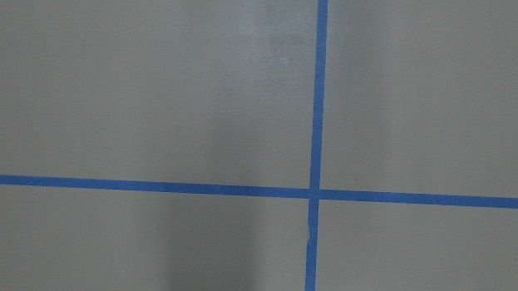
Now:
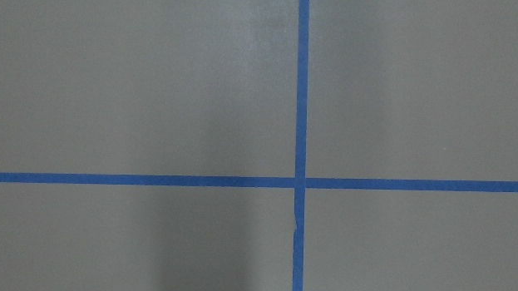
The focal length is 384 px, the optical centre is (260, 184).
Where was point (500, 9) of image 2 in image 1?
[510, 33]
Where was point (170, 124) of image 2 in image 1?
[189, 133]
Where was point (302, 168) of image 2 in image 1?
[316, 180]
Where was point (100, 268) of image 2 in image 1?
[117, 272]
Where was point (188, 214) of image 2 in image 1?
[204, 221]
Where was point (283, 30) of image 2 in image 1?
[302, 46]
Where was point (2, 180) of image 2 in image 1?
[24, 183]
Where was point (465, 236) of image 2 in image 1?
[472, 250]
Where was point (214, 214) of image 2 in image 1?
[229, 221]
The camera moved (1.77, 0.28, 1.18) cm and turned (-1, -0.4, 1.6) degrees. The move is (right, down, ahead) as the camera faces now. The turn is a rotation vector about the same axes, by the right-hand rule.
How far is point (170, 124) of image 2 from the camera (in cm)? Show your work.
Same point in image 1: (189, 133)
Lens distortion: small
Corrected for the turn = (189, 133) rotated by (1, 0.4, -1.6) degrees = (190, 128)
Shift in x = 190 − 170 = 20 px
Pixels from centre = 190 − 260 = -70 px
Depth = (focal length × move right − pixels from centre × move ahead) / shift = (384 × 1.77 − (-70) × 1.18) / 20 = (679.68 − (-82.6)) / 20 = 762.28 / 20 = 38.1 cm
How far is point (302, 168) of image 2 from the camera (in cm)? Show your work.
Same point in image 1: (316, 180)
Lens distortion: small
Corrected for the turn = (316, 180) rotated by (1, 0.4, -1.6) degrees = (319, 172)
Shift in x = 319 − 302 = 17 px
Pixels from centre = 319 − 260 = 59 px
Depth = (focal length × move right − pixels from centre × move ahead) / shift = (384 × 1.77 − 59 × 1.18) / 17 = (679.68 − 69.62) / 17 = 610.06 / 17 = 35.9 cm
